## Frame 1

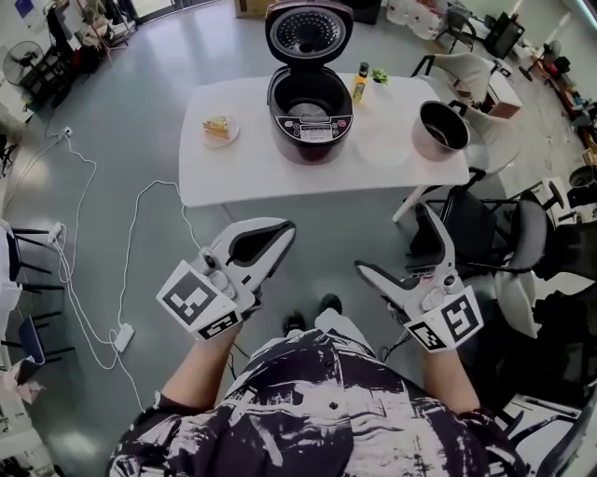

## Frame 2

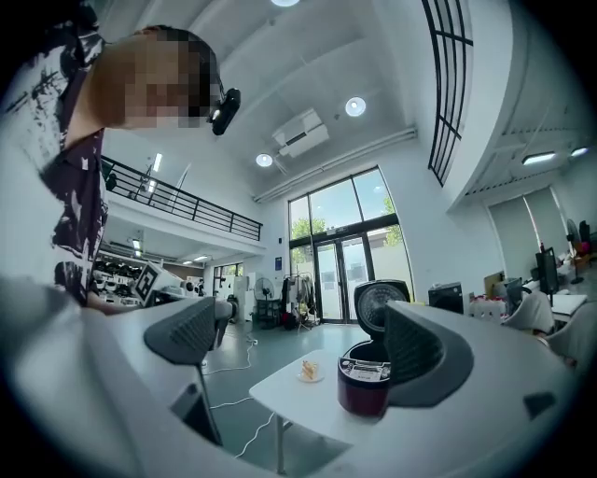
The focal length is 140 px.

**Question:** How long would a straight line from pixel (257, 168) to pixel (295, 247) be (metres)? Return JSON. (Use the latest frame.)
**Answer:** {"answer_m": 3.84}

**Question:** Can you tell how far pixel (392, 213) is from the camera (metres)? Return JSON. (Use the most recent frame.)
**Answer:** {"answer_m": 3.42}

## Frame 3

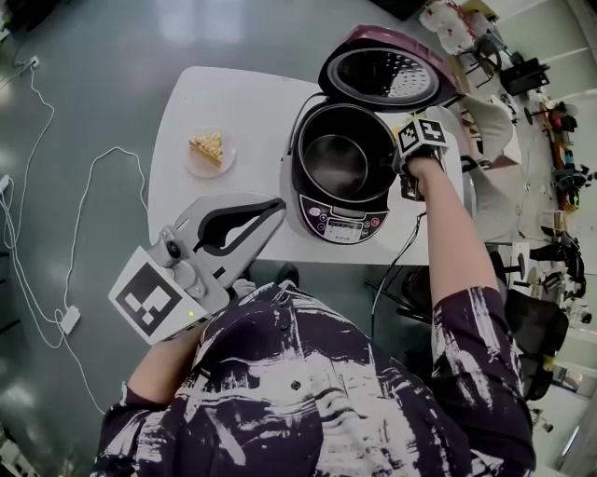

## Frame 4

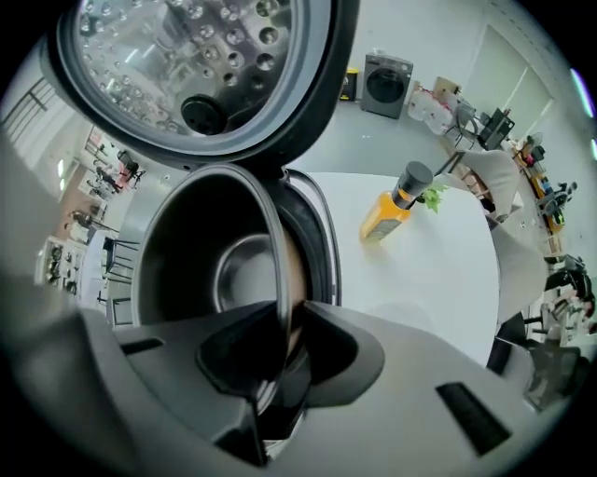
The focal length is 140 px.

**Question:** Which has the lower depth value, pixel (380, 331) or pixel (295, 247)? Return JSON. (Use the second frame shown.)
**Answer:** {"answer": "pixel (380, 331)"}

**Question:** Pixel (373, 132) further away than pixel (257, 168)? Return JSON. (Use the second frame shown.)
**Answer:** {"answer": false}

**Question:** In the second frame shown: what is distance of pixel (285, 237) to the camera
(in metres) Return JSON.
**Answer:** {"answer_m": 5.13}

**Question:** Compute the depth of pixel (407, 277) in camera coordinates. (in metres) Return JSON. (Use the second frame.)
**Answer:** {"answer_m": 2.87}

